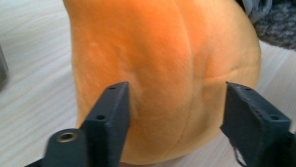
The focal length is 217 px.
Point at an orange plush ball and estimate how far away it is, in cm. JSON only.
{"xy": [163, 59], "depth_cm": 11.1}
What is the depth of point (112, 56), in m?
0.098
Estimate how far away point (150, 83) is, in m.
0.102
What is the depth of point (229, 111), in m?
0.098
